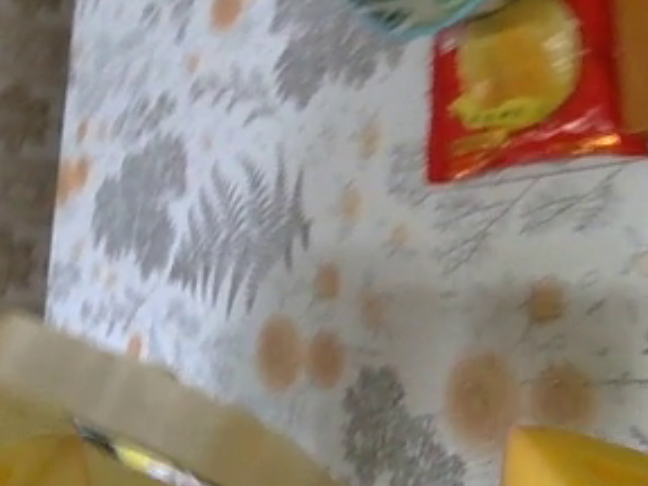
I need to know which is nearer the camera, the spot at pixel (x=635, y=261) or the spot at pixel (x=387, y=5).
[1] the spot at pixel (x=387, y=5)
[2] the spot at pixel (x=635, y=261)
2
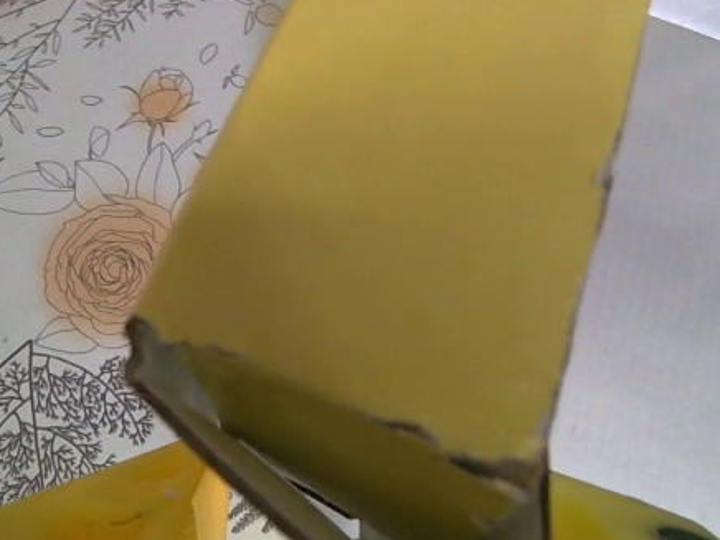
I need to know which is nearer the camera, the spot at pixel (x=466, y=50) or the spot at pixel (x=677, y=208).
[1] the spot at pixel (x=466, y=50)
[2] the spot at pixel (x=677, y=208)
1
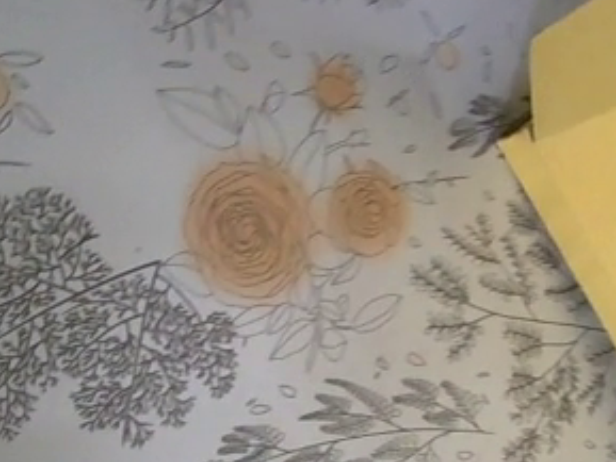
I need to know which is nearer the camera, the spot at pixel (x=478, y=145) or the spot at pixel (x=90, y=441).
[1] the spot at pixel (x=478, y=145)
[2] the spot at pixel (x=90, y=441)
2
